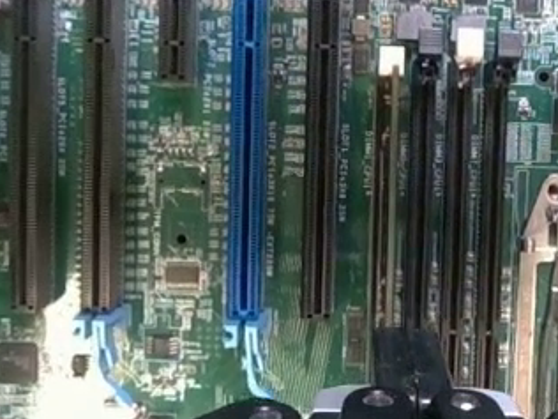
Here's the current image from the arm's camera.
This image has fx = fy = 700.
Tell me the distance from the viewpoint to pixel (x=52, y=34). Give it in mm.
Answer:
196
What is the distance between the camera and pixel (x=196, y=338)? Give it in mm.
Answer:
205
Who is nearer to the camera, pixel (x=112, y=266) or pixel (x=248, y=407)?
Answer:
pixel (x=248, y=407)
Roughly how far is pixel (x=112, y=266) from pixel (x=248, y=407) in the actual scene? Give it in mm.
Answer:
99
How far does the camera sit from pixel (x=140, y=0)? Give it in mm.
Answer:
196
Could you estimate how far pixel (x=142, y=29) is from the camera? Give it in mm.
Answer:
197
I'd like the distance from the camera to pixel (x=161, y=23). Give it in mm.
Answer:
190
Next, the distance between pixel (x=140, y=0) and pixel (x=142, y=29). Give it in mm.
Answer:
8
